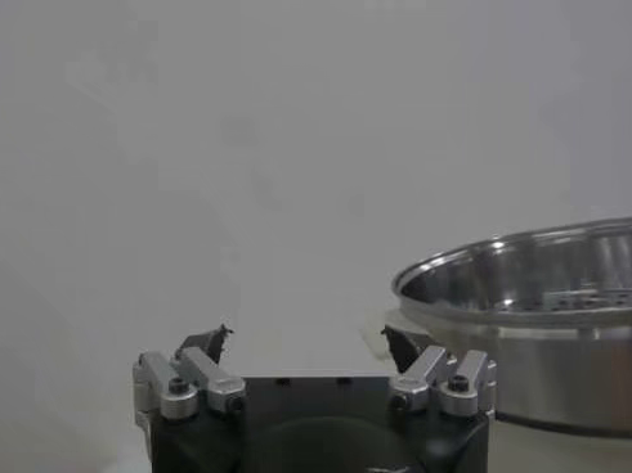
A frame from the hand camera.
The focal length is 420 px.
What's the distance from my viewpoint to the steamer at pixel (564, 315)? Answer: 251 millimetres
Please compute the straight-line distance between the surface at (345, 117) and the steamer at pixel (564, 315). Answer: 453 millimetres
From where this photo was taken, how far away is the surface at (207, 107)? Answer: 597 millimetres
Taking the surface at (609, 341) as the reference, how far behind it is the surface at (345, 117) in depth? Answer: 389 millimetres
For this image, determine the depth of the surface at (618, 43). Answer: 693 millimetres
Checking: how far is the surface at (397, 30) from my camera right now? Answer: 637 millimetres
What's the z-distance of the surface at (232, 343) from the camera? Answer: 636 millimetres
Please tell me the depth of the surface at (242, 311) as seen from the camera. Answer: 634 millimetres
